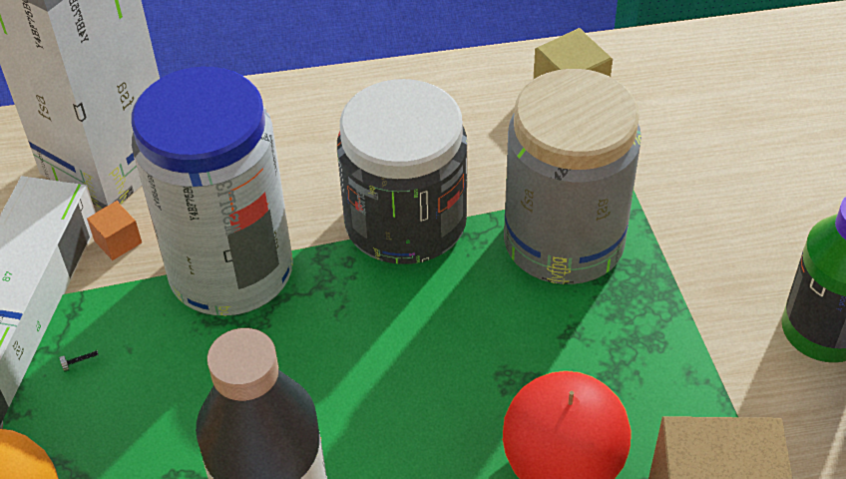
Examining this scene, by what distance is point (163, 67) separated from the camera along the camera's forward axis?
235.6 centimetres

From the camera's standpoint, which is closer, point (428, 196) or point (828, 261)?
point (828, 261)

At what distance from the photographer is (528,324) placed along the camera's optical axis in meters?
0.805

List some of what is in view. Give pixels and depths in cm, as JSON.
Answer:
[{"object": "bottle", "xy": [256, 415], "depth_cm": 58.3}]

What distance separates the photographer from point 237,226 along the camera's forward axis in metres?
0.749

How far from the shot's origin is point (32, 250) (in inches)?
31.72

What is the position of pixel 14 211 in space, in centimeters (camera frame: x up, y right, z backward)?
(1.8, -26.0, -82.7)

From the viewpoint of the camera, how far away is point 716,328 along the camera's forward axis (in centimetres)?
80.4

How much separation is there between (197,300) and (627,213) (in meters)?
0.270

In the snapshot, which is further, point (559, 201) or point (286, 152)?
point (286, 152)

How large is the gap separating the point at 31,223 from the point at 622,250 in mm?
374

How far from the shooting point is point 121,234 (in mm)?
838

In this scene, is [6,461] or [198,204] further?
[198,204]

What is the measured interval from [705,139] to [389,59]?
9.41 inches

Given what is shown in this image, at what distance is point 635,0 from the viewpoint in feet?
6.856

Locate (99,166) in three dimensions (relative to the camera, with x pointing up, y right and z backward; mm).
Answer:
(47, -209, -841)

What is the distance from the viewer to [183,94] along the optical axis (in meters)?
0.734

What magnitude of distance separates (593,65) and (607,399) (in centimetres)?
29.0
